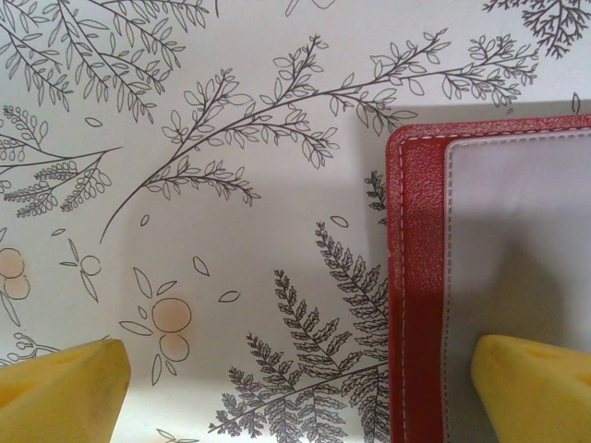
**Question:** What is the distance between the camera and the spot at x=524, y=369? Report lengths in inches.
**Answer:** 3in

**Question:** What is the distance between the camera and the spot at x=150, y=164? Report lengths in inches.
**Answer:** 4in

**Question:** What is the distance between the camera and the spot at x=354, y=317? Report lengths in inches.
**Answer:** 4in

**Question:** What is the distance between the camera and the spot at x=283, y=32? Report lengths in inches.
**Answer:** 4in

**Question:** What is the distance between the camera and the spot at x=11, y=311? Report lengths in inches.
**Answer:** 5in

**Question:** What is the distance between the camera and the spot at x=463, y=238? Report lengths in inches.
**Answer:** 3in

